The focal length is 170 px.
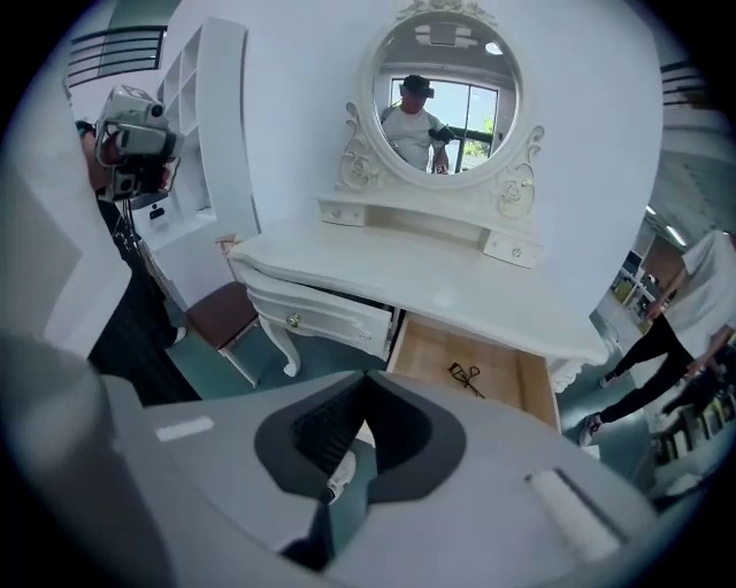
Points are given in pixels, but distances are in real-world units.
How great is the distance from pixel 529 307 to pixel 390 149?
591 mm

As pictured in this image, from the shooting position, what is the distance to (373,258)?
0.400 meters

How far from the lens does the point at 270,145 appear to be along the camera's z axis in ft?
2.089

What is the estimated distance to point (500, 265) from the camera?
1.363ft

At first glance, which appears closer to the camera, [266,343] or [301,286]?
[301,286]

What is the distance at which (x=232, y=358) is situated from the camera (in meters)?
0.644

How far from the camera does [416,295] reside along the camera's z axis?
30.4 centimetres

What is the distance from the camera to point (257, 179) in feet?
2.586

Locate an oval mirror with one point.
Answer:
(447, 86)

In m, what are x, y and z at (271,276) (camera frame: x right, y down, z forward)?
(-0.229, -0.037, 0.384)

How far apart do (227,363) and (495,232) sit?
4.941 feet

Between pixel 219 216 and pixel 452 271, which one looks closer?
pixel 452 271

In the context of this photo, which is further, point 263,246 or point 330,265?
point 263,246

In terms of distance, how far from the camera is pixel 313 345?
3.464 feet

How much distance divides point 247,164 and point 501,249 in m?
1.269

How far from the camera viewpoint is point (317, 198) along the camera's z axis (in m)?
0.539

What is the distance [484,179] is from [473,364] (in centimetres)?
52.5

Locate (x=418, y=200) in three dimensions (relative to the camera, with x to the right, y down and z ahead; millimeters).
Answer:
(168, -307, 531)

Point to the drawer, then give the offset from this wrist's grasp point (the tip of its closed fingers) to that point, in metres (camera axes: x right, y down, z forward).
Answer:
(520,364), offset (0.387, 0.129, 0.225)
